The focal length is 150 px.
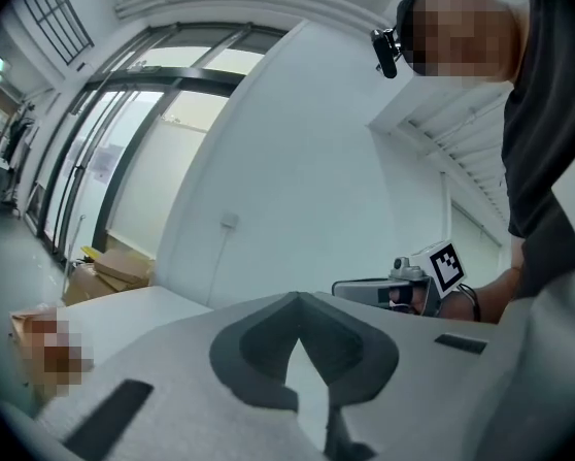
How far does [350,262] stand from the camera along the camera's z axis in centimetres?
100.5

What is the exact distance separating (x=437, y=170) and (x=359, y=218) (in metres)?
1.384

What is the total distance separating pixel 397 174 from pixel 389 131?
1.355ft

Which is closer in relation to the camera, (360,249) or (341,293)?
(341,293)

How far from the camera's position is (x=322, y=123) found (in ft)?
3.455

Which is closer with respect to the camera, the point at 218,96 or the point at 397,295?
the point at 397,295

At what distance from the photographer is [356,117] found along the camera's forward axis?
3.661 feet

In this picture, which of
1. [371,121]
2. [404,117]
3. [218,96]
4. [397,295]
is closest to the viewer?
[397,295]

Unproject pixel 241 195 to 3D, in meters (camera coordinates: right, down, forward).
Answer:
(-0.287, -0.215, 0.932)

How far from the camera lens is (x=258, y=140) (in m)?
0.968

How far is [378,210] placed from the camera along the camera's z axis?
1.069 m

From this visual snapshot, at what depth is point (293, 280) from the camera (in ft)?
3.090

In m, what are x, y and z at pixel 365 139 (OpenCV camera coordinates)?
(0.667, -0.775, 1.107)

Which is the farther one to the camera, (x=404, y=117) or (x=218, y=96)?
(x=218, y=96)

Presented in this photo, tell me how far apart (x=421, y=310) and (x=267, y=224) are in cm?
85.7

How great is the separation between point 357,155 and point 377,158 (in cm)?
21.7

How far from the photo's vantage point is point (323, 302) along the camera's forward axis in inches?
3.63

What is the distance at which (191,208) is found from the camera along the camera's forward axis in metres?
0.875

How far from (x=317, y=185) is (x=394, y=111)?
909 millimetres

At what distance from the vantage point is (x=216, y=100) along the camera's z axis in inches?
51.42

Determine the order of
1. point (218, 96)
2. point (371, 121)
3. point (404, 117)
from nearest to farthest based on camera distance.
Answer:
1. point (404, 117)
2. point (371, 121)
3. point (218, 96)

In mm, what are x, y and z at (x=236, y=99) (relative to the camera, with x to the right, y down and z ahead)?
(-417, -1011, 947)

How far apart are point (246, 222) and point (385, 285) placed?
84.7cm
